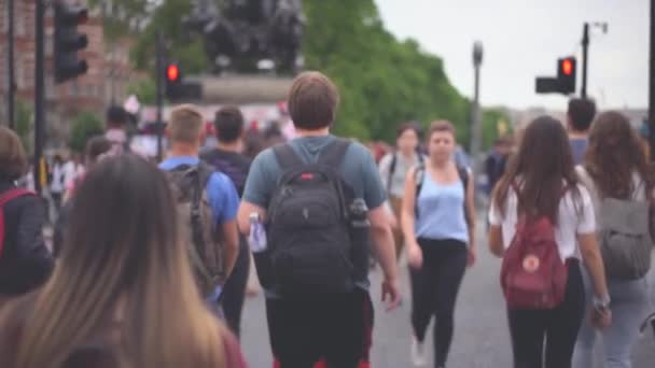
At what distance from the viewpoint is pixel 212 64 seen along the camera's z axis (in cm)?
3997

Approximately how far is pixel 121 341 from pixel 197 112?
4474 mm

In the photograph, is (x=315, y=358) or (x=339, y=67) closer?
(x=315, y=358)

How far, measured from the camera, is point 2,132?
6.33m

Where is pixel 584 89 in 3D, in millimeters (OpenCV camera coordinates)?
(3400, -1247, 20875)

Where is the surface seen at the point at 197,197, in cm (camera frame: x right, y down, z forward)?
(-57, 6, 689)

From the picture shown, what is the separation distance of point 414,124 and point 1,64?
22359 millimetres

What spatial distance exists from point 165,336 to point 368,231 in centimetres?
330

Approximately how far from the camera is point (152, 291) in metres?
2.97

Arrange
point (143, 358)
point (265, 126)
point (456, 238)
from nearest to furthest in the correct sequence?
point (143, 358) < point (456, 238) < point (265, 126)

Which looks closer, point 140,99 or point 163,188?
point 163,188

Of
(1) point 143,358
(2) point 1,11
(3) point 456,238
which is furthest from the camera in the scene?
(2) point 1,11

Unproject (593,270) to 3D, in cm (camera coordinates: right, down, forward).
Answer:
(114, 37, 679)

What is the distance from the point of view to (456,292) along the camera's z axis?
30.4ft

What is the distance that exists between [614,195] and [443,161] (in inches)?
92.8

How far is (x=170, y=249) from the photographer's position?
120 inches

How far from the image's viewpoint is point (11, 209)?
6.32 m

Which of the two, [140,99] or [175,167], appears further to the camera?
[140,99]

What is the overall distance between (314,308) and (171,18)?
194 ft

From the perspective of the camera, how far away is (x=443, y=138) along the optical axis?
9.58 meters

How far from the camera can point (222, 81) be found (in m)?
38.8

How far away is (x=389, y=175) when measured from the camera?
57.1 ft

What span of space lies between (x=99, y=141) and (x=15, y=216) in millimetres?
3393
